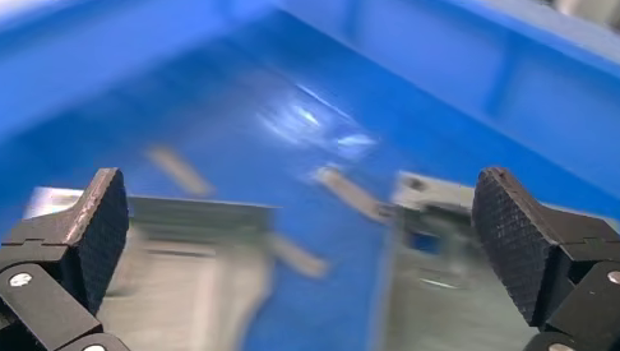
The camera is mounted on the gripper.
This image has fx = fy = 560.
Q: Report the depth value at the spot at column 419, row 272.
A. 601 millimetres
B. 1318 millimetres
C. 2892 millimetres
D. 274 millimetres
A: D. 274 millimetres
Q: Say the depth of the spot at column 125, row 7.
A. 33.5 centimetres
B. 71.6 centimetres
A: A. 33.5 centimetres
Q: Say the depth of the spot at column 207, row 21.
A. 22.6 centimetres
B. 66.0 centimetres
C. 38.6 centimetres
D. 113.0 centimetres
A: C. 38.6 centimetres
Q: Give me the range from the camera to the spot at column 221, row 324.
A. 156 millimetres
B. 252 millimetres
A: B. 252 millimetres
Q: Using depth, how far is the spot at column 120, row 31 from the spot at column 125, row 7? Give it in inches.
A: 0.6 inches
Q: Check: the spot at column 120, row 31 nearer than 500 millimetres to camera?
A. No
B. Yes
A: B. Yes
